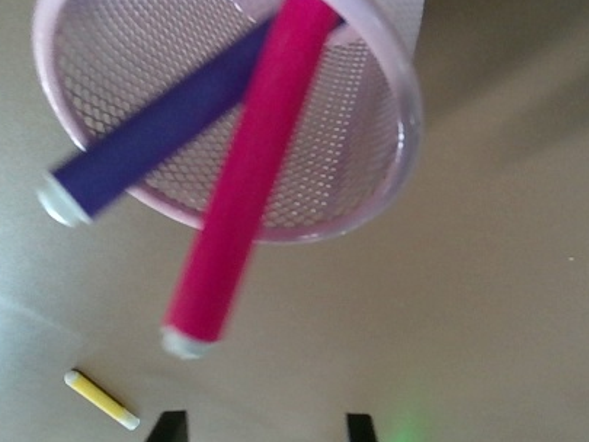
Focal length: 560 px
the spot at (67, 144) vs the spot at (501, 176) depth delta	5 cm.
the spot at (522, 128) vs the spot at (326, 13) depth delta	11 cm.
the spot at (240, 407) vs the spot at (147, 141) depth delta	44 cm.
